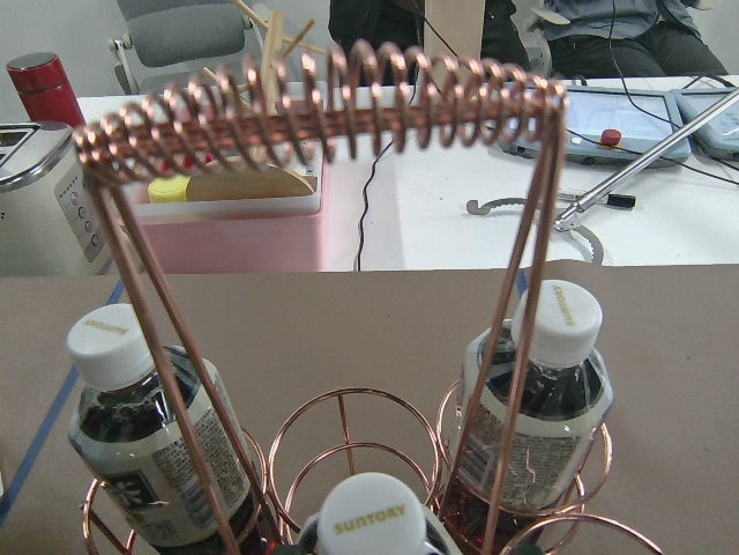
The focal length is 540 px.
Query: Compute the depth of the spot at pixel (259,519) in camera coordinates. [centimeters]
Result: about 27.0 centimeters
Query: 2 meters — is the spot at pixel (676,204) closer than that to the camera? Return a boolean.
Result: true
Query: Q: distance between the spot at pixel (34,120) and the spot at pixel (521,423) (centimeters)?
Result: about 75.1 centimeters
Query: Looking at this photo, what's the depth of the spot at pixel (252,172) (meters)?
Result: about 0.589 meters
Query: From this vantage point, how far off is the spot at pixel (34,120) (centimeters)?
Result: about 70.5 centimeters
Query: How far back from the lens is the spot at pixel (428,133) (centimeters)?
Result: about 9.9 centimeters
